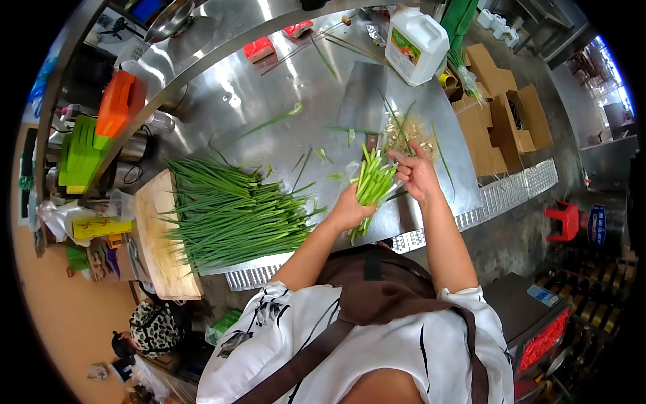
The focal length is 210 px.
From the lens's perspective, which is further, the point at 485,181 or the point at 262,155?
the point at 485,181

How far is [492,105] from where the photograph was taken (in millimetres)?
902

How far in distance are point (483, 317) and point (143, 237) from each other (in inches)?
42.76

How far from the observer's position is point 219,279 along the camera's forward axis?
148.5 cm

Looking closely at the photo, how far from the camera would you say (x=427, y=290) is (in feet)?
1.219

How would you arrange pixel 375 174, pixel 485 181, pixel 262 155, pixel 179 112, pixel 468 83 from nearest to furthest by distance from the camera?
pixel 375 174, pixel 262 155, pixel 179 112, pixel 468 83, pixel 485 181

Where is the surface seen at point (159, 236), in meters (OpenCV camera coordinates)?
(-0.646, 0.129, 0.598)

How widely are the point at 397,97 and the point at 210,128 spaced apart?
590mm

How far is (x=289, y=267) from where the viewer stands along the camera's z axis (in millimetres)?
380

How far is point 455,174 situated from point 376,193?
26.1cm

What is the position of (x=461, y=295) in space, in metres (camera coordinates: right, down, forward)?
(0.226, 0.154, 0.271)

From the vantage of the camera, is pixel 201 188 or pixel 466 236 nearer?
pixel 201 188

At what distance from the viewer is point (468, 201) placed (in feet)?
1.549

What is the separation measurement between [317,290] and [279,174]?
0.358 metres

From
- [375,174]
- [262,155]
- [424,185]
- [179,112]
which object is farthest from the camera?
[179,112]

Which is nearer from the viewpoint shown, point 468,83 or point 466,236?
point 468,83

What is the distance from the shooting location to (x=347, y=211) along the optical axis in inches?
16.48

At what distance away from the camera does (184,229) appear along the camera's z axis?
22.87 inches

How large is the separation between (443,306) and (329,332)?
0.148 m

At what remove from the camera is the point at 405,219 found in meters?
0.501

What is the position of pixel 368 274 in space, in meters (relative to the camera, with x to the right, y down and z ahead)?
(0.078, 0.136, 0.379)

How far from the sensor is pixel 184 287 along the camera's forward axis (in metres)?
0.584

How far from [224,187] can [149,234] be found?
1.495ft
